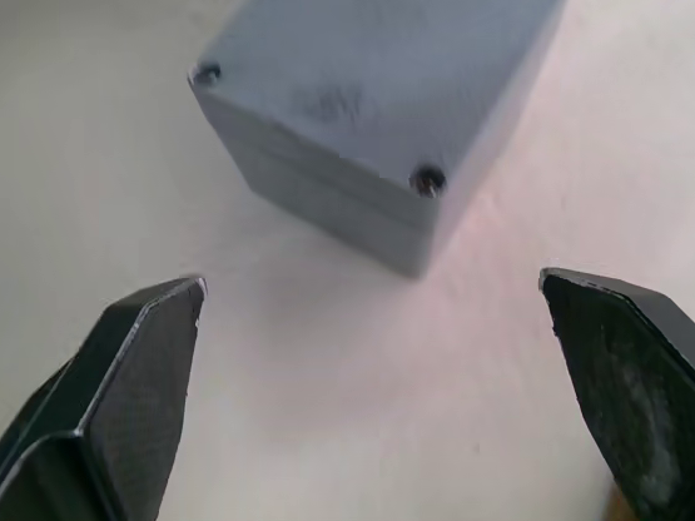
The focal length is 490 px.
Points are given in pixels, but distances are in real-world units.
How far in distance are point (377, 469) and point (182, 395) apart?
0.230 feet

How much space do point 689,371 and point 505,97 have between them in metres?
0.07

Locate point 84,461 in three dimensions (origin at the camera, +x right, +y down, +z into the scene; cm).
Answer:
(-3.1, 2.4, 5.7)

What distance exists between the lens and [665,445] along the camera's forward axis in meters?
0.07

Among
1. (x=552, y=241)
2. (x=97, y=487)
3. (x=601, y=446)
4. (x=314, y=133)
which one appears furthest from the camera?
(x=552, y=241)

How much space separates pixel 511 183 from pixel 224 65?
9.7cm

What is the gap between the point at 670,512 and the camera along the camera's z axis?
6.6 centimetres

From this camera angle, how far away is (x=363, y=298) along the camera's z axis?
15.4 centimetres

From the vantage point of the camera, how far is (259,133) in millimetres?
119

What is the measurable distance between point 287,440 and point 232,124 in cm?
8.6

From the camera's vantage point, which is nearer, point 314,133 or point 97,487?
point 97,487

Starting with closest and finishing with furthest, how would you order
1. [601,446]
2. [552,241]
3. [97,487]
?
1. [97,487]
2. [601,446]
3. [552,241]

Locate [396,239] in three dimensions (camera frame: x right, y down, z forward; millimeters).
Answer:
(13, -6, 133)

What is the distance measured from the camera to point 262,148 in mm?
127

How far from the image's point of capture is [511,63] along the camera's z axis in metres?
0.12

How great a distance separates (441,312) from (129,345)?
0.334 feet

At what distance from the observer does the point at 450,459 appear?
13.5 cm

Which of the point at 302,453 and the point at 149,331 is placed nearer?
the point at 149,331

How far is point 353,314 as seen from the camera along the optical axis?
0.498 ft

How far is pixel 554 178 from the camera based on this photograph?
162mm

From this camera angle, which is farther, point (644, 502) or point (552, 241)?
point (552, 241)

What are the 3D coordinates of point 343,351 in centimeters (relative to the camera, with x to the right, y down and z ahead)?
(-0.1, 2.7, 14.7)

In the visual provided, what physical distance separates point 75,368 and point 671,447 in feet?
0.26
